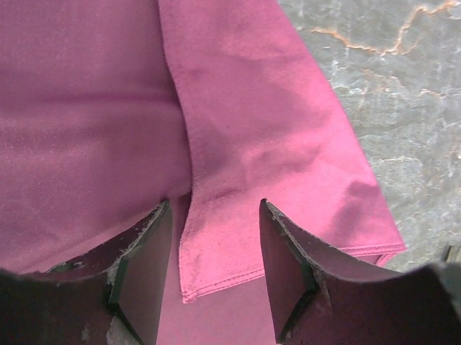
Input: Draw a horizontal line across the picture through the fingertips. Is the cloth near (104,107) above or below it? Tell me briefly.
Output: In the picture, the cloth near (104,107) is above the fingertips.
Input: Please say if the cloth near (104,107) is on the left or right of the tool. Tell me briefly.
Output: From what I can see, left.
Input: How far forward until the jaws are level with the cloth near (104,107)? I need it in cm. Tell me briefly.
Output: Around 3 centimeters to go.
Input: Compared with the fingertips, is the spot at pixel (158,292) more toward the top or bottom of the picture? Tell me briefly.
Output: The spot at pixel (158,292) is nearer the bottom of the picture than the fingertips.
